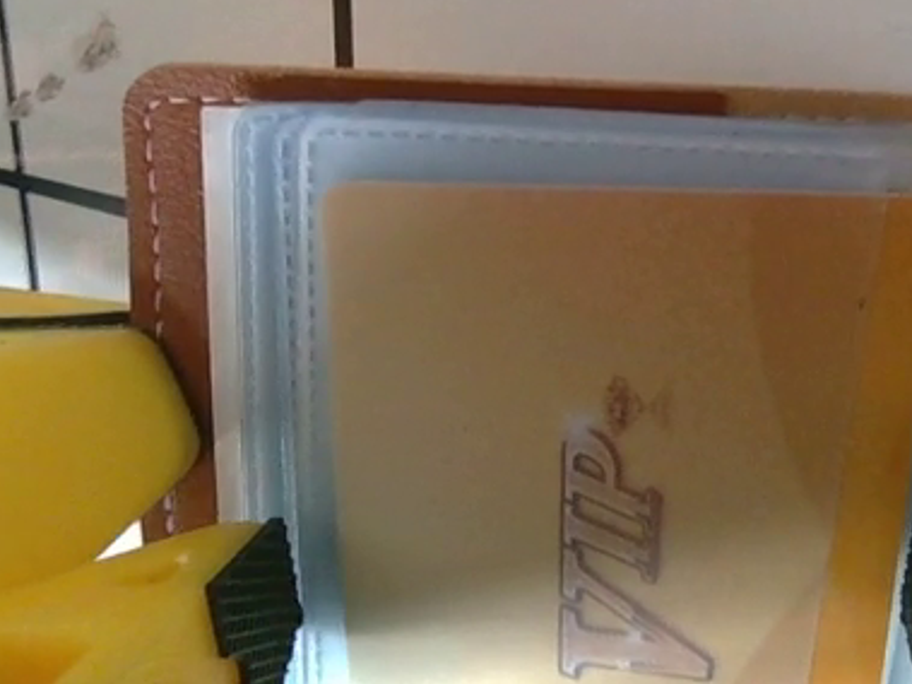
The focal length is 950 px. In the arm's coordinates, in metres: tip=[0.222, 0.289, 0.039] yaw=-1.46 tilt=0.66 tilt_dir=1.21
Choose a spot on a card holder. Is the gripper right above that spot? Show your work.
Card holder: pixel (181, 256)
Spot straight below the gripper: (597, 568)
Offset right in the picture ~ -0.036 m
Offset up in the picture ~ 0.031 m
Picture right, in the arm's axes = (cos(yaw), sin(yaw)) = (cos(-1.46), sin(-1.46)) = (0.111, -0.994)
Picture up, in the arm's axes = (-sin(yaw), cos(yaw)) = (0.994, 0.111)
Move = offset right * picture right + offset up * picture up = -0.036 * (0.111, -0.994) + 0.031 * (0.994, 0.111) = (0.027, 0.039) m
Goal = tip + move = (0.222, 0.289) + (0.027, 0.039) = (0.249, 0.328) m
Distance to move = sqrt(0.027**2 + 0.039**2) = 0.047 m
Lined up (within 0.02 m)? 0.047 >= 0.02, so no
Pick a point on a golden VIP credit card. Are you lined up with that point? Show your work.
Golden VIP credit card: pixel (602, 401)
Spot straight below the gripper: (597, 568)
Offset right in the picture ~ 0.002 m
Offset up in the picture ~ 0.018 m
Picture right, in the arm's axes = (cos(yaw), sin(yaw)) = (cos(-1.46), sin(-1.46)) = (0.111, -0.994)
Picture up, in the arm's axes = (-sin(yaw), cos(yaw)) = (0.994, 0.111)
Move = offset right * picture right + offset up * picture up = 0.002 * (0.111, -0.994) + 0.018 * (0.994, 0.111) = (0.018, 0.000) m
Goal = tip + move = (0.222, 0.289) + (0.018, 0.000) = (0.240, 0.289) m
Distance to move = sqrt(0.018**2 + 0.000**2) = 0.018 m
Lined up (within 0.02 m)? 0.018 < 0.02, so yes
